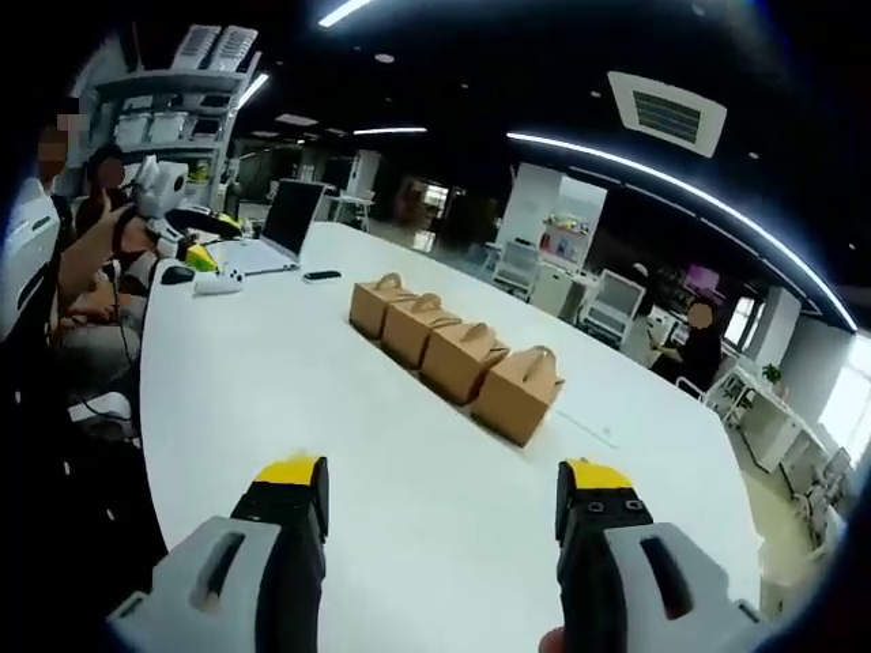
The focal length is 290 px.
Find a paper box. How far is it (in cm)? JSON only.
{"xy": [410, 323], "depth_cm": 47.4}
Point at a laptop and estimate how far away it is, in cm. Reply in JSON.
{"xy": [276, 250], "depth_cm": 82.2}
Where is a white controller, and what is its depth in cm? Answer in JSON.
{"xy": [222, 285], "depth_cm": 49.9}
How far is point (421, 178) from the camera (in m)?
5.10
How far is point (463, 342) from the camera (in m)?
0.43
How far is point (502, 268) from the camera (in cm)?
335.9
